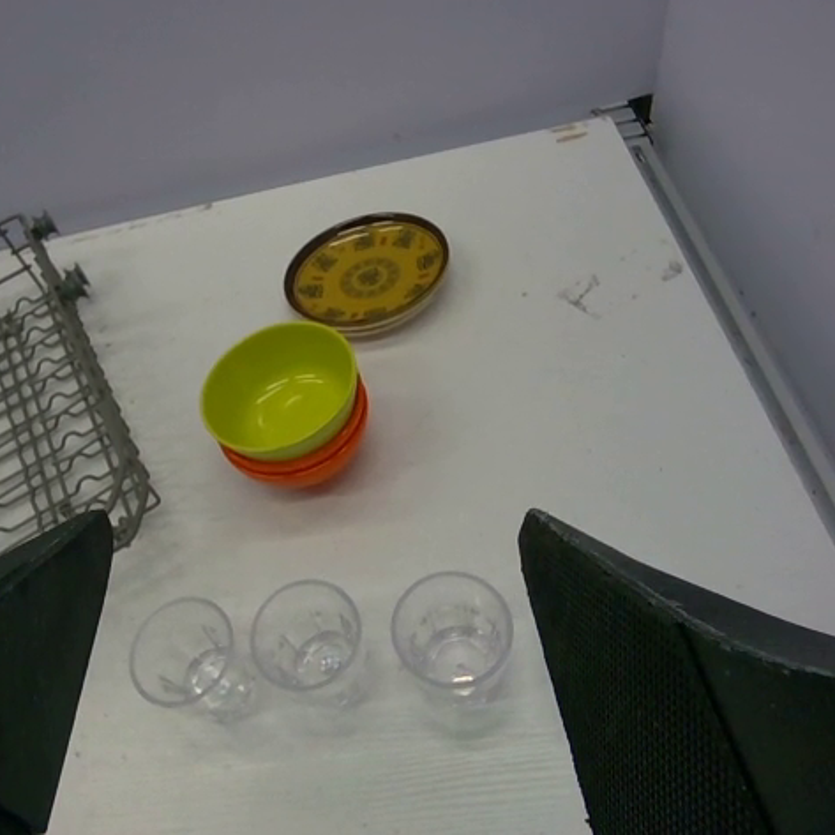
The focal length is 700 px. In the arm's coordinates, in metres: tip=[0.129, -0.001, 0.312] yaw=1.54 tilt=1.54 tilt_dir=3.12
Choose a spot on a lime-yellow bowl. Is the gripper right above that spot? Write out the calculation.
Lime-yellow bowl: pixel (279, 392)
Spot straight below the gripper: (451, 782)
Gap right in the image ≈ -0.092 m
Gap up in the image ≈ 0.259 m
Image right, in the arm's axes = (cos(yaw), sin(yaw)) = (cos(1.54), sin(1.54)) = (0.031, 1.000)
Image up, in the arm's axes = (-sin(yaw), cos(yaw)) = (-1.000, 0.031)
Move = gap right · image right + gap up · image up = -0.092 · (0.031, 1.000) + 0.259 · (-1.000, 0.031) = (-0.262, -0.084) m
Goal = tip + move = (0.129, -0.001) + (-0.262, -0.084) = (-0.133, -0.085) m
Length of the move = √((-0.262)² + (-0.084)²) = 0.275 m
Lined up (within 0.02 m)? 0.275 ≥ 0.02, so no
